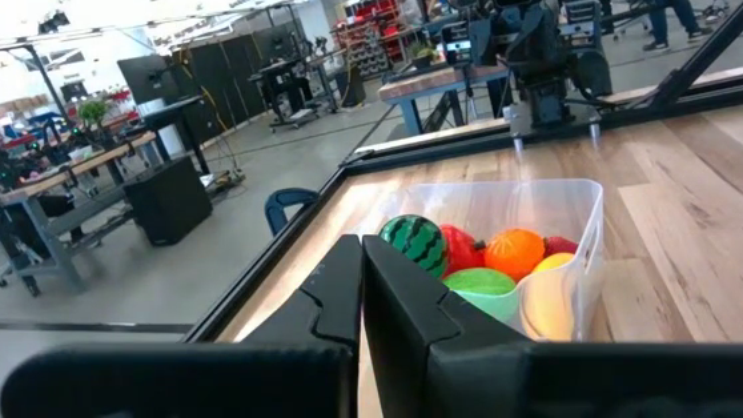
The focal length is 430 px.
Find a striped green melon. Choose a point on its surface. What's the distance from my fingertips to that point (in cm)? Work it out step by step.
Where the fingertips would meet: at (368, 257), depth ≈ 11.0 cm
Striped green melon: at (409, 232), depth ≈ 34.6 cm
Forward = object depth − fingertip depth = 34.6 − 11.0 = 23.6 cm
Right of the fingertips ≈ 5.5 cm
Down from the fingertips ≈ 2.1 cm
Distance = √(forward² + right² + down²) = √(23.6² + 5.5² + 2.1²) = 24.3 cm
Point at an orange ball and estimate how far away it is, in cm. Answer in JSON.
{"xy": [515, 246], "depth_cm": 35.3}
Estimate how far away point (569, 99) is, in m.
0.66
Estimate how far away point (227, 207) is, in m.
3.56
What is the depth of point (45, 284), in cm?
324.4
